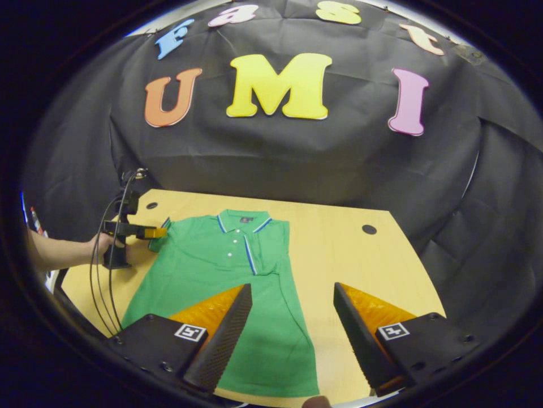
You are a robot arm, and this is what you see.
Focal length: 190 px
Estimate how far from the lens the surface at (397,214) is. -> The camera is 644 mm from the surface at (397,214).
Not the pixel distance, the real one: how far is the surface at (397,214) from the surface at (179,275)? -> Straight line: 826 mm.
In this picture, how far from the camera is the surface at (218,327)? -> About 77 mm from the camera.
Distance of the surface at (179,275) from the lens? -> Roughly 366 mm.
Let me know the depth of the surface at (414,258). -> 398 mm from the camera.
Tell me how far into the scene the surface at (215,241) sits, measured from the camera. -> The surface at (215,241) sits about 484 mm away.
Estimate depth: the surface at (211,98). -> Depth: 540 mm.
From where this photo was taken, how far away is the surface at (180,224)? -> Approximately 540 mm.
